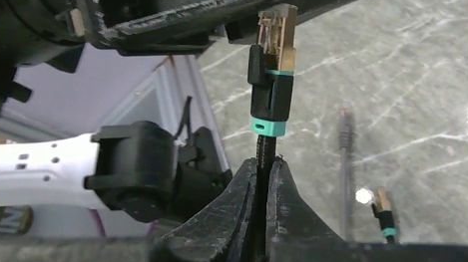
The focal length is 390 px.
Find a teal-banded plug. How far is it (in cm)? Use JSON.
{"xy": [273, 55], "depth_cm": 12.5}
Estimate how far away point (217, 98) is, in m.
0.552
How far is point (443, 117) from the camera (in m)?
0.352
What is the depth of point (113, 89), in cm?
68.0
